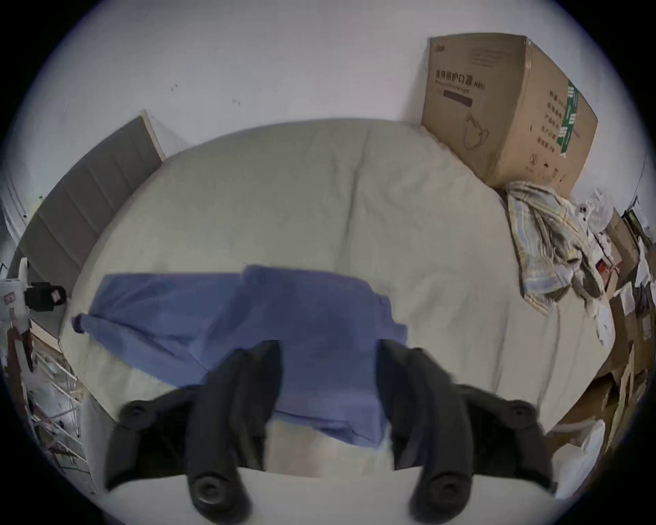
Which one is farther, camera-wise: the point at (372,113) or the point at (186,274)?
The point at (372,113).
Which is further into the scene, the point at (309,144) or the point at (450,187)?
The point at (309,144).
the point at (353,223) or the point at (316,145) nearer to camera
The point at (353,223).
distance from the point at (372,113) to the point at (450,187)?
65.9 cm.
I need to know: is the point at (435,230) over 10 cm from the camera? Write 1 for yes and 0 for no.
1
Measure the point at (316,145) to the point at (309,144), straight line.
3.0 cm.
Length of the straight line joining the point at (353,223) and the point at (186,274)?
29.8 cm.
